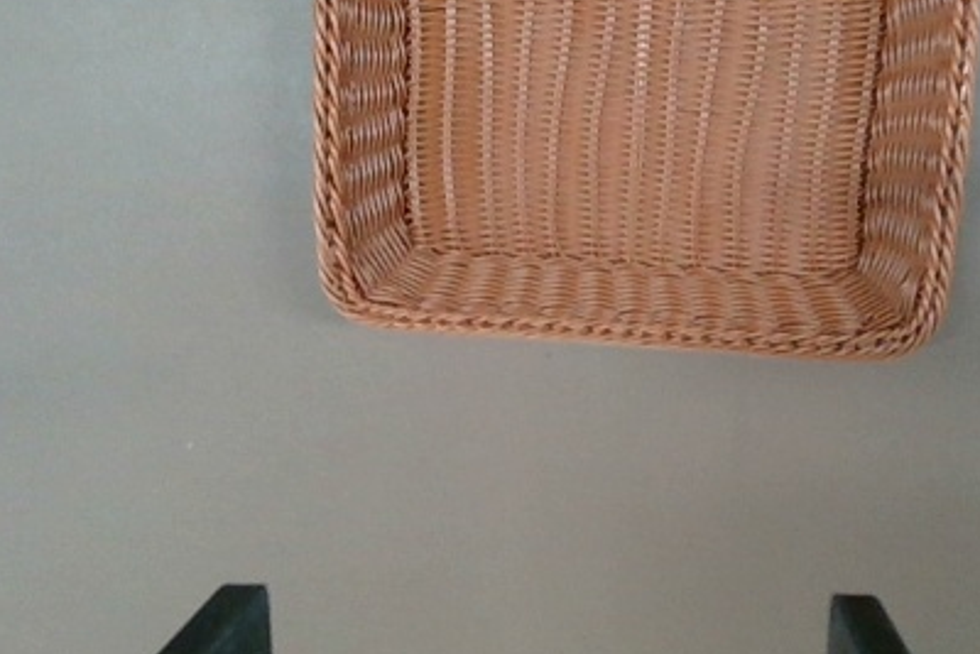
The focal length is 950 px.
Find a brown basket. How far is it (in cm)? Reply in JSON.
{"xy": [633, 106], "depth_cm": 55.6}
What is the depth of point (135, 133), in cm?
56.4
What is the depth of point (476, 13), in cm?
54.7
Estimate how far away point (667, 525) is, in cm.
60.8
